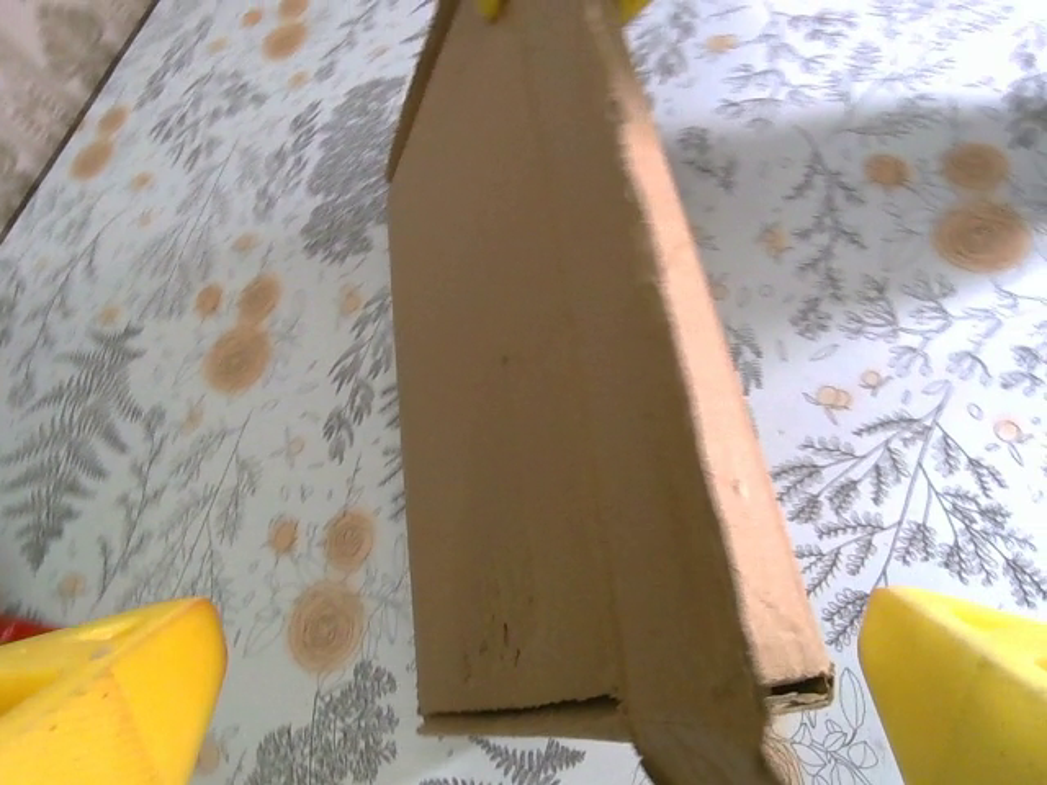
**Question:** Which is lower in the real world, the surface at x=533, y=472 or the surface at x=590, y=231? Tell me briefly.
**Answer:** Of the surface at x=533, y=472 and the surface at x=590, y=231, the surface at x=533, y=472 is lower.

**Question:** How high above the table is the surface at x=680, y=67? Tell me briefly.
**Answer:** Measured up from the table, the surface at x=680, y=67 is at 0.000 m.

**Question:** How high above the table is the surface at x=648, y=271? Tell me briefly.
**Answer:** Measured up from the table, the surface at x=648, y=271 is at 0.181 m.

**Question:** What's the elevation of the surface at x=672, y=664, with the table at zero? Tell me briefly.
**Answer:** The surface at x=672, y=664 is 0.165 m above the table.

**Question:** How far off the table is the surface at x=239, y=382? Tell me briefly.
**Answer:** Relative to the table, the height of the surface at x=239, y=382 is 0.000 m.

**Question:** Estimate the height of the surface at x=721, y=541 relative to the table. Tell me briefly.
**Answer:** Relative to the table, the height of the surface at x=721, y=541 is 0.182 m.

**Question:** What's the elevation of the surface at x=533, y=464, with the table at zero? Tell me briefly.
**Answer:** Measured up from the table, the surface at x=533, y=464 is at 0.124 m.

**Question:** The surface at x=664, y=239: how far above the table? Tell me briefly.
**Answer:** Relative to the table, the height of the surface at x=664, y=239 is 0.181 m.

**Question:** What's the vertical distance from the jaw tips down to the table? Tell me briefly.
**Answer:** The fingertips are 0.191 m off the table.

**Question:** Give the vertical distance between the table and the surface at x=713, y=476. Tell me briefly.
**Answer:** The surface at x=713, y=476 is 0.183 m above the table.

